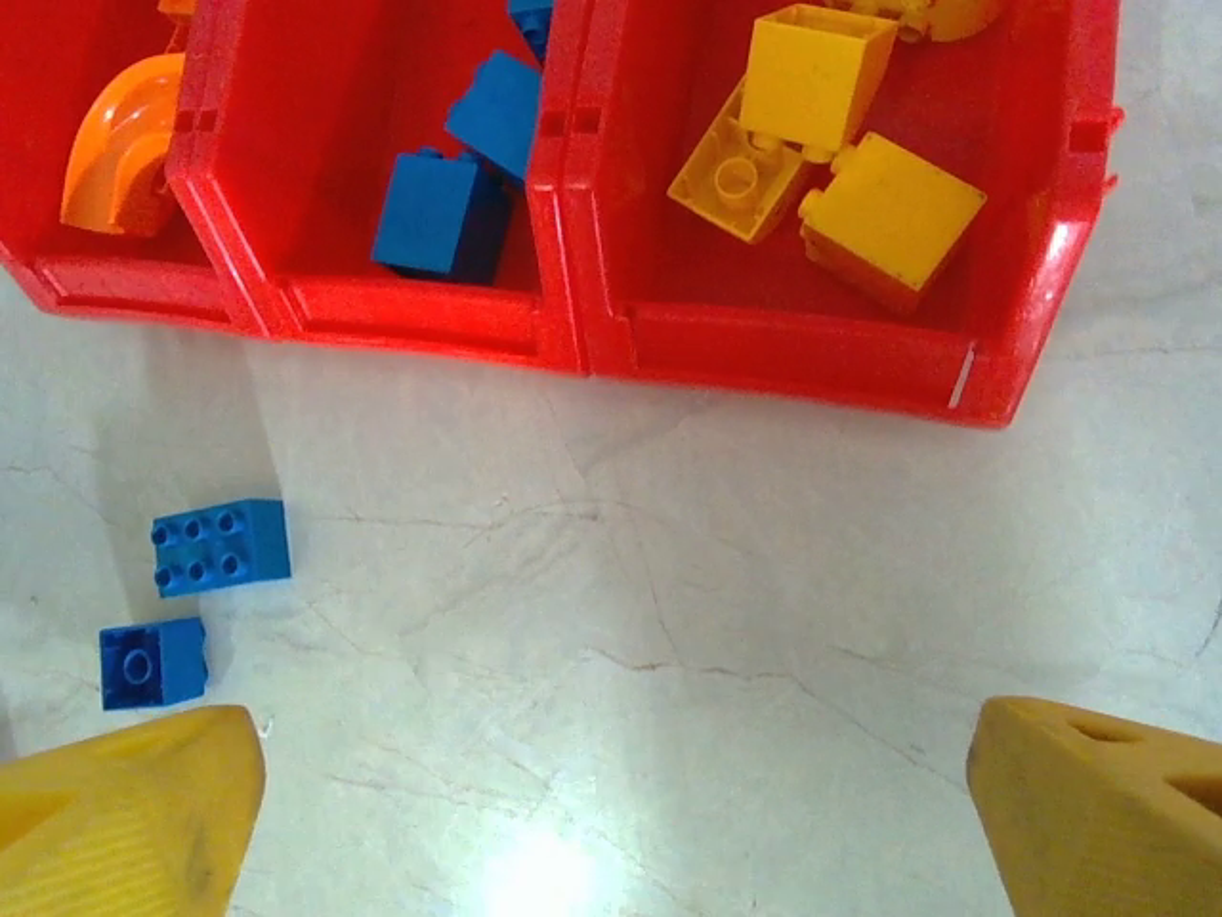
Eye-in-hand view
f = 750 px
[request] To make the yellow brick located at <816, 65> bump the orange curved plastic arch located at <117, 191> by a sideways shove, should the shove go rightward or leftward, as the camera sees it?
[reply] leftward
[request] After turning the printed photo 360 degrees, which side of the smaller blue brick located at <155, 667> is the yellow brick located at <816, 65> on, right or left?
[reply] right
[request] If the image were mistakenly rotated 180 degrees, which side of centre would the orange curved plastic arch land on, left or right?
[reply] right
